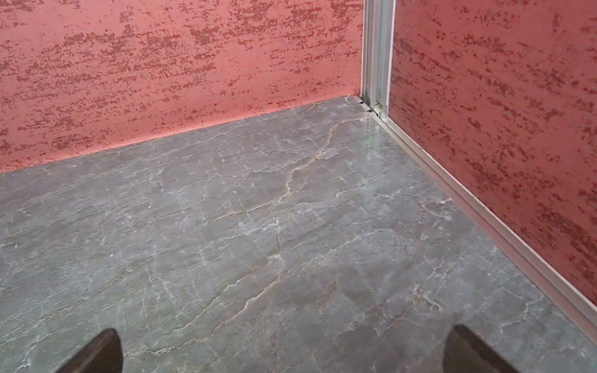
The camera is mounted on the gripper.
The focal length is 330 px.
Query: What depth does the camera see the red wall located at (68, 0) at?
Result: The camera is separated from the red wall located at (68, 0) by 35.8 cm.
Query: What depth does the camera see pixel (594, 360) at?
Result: The camera is separated from pixel (594, 360) by 21.9 cm.
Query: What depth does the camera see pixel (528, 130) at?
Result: The camera is separated from pixel (528, 130) by 31.1 cm.
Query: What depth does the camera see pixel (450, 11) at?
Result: The camera is separated from pixel (450, 11) by 35.9 cm.
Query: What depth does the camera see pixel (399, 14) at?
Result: The camera is separated from pixel (399, 14) by 44.7 cm.
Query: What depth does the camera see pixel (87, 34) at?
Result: The camera is separated from pixel (87, 34) by 38.3 cm.
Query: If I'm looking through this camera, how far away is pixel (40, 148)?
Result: Pixel (40, 148) appears at a camera distance of 44.8 cm.
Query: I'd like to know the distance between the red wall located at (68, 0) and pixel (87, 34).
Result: In the real scene, the red wall located at (68, 0) and pixel (87, 34) are separated by 3.8 cm, point to point.
